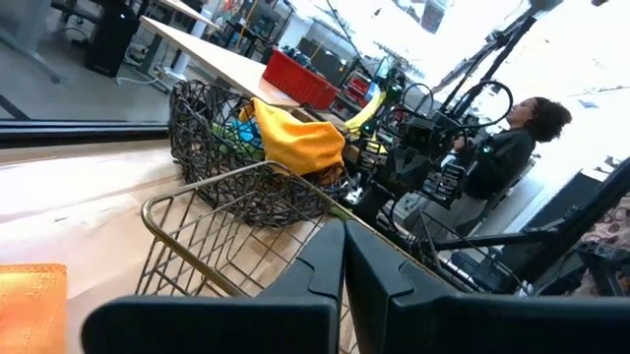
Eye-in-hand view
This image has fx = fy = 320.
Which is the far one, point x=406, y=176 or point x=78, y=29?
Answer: point x=78, y=29
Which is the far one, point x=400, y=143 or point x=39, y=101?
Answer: point x=39, y=101
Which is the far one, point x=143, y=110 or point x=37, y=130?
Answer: point x=143, y=110
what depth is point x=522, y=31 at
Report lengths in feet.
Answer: 5.7
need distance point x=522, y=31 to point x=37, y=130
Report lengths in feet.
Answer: 7.0
